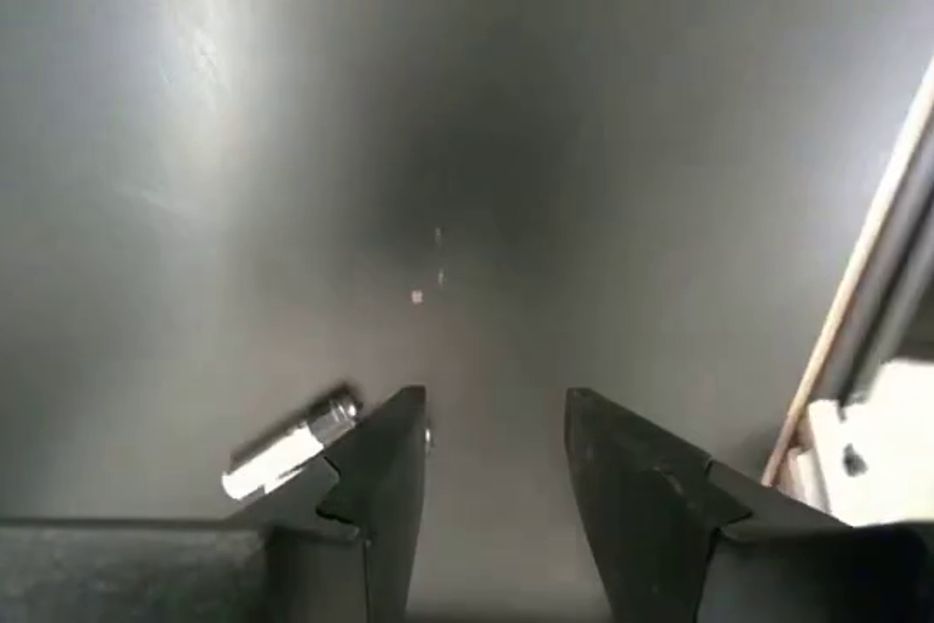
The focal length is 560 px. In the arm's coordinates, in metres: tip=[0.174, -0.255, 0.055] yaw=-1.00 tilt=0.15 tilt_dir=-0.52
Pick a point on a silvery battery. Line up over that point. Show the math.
Silvery battery: pixel (291, 449)
Where the gripper would land: (454, 331)
Offset right in the image ≈ -0.050 m
Offset up in the image ≈ -0.037 m
Image right, in the arm's axes = (cos(yaw), sin(yaw)) = (cos(-1.00), sin(-1.00)) = (0.540, -0.841)
Image up, in the arm's axes = (-sin(yaw), cos(yaw)) = (0.841, 0.540)
Move = offset right · image right + offset up · image up = -0.050 · (0.540, -0.841) + (-0.037) · (0.841, 0.540) = (-0.058, 0.022) m
New position = tip + move = (0.174, -0.255) + (-0.058, 0.022) = (0.116, -0.233) m
Distance to move = √((-0.058)² + 0.022²) = 0.062 m
Lined up already (within 0.02 m)? 0.062 ≥ 0.02, so no
